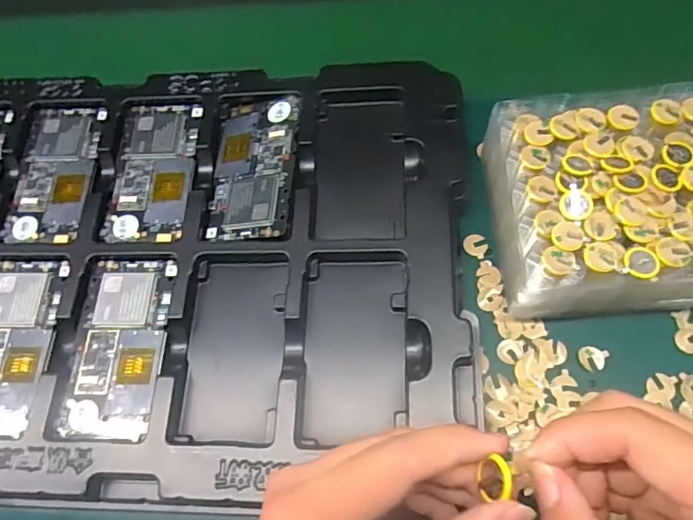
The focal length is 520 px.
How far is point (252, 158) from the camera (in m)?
0.408
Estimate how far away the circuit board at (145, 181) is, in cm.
42.1
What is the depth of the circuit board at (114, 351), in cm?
36.5
